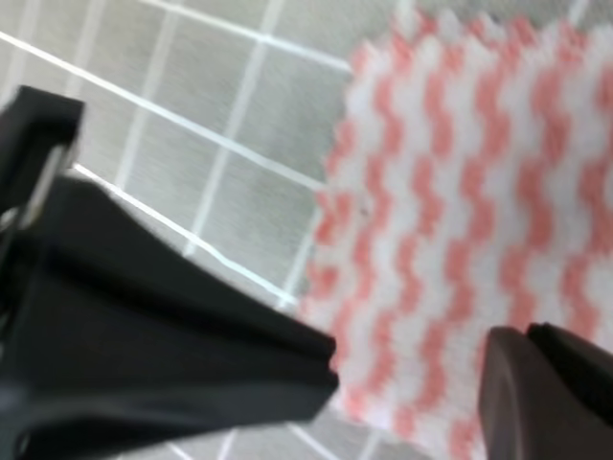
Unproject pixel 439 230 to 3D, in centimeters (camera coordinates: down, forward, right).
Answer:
(-0.5, 16.7, 4.1)

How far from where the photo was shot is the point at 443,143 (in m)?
0.166

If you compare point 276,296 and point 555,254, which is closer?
point 555,254

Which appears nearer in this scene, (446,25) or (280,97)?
(446,25)

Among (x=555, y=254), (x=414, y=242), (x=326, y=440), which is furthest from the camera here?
(x=326, y=440)

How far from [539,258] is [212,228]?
117 mm

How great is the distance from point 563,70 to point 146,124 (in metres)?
0.157

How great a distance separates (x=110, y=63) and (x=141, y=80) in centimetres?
2.1

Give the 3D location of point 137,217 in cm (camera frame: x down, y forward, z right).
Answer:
(-1.2, 24.2, -6.6)

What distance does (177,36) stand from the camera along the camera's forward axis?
8.95 inches

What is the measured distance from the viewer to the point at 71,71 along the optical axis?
0.867 ft

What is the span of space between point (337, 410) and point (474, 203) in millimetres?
79

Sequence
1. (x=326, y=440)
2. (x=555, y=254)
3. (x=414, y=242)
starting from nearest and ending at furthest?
(x=555, y=254) → (x=414, y=242) → (x=326, y=440)

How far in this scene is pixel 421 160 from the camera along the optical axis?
0.170m

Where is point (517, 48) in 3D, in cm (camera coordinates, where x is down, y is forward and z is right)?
(-5.2, 15.5, 5.8)

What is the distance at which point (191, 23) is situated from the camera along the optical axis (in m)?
0.223

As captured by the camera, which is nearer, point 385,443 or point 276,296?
point 385,443

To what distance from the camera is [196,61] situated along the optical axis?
222mm

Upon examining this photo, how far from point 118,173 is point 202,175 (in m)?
0.049

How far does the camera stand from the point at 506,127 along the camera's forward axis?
0.157 m

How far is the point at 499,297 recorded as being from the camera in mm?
158

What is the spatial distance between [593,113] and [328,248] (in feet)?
0.276

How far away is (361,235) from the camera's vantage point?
18.2cm
